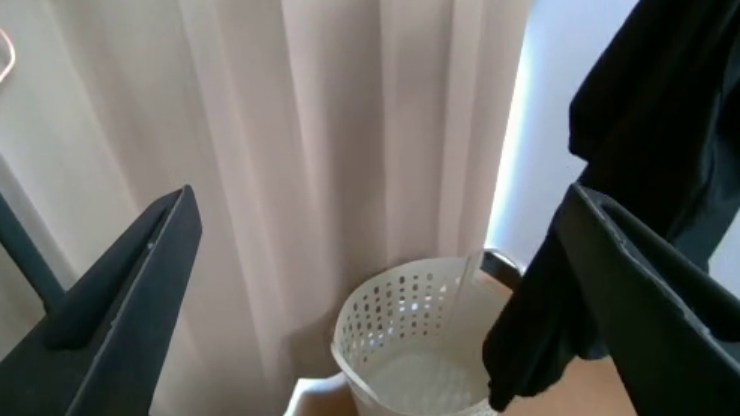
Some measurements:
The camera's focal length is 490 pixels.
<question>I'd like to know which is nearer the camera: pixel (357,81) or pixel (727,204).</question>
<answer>pixel (727,204)</answer>
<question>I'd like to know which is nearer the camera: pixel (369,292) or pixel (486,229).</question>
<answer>pixel (369,292)</answer>
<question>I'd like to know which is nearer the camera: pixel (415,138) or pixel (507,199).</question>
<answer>pixel (415,138)</answer>
